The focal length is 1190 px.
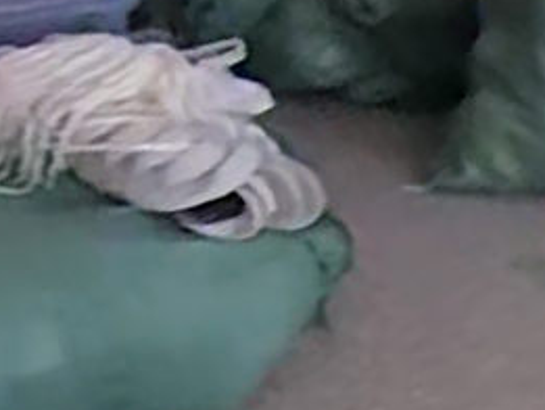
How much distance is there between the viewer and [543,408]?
160.1cm

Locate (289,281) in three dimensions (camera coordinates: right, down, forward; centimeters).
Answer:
(2.0, 9.4, 146.7)

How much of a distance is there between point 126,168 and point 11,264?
0.630ft

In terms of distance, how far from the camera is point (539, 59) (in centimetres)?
196.6

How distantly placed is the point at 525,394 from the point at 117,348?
1.894 ft

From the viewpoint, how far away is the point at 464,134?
2.04 metres

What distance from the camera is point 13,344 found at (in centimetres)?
144.0

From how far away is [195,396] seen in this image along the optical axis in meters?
1.42

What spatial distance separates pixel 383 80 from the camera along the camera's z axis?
2510mm

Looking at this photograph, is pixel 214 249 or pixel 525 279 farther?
pixel 525 279

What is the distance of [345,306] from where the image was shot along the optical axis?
173.6 cm

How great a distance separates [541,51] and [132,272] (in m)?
0.87

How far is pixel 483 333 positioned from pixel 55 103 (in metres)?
0.70

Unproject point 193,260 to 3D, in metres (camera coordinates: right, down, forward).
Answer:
(-0.095, 0.066, 1.418)

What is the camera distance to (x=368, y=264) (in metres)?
1.84

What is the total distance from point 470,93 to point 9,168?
90.7cm

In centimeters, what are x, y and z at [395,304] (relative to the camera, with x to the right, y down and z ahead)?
(18.1, 14.7, 177.5)

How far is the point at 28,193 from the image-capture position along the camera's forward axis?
1455 mm

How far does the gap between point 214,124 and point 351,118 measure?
23.53 inches
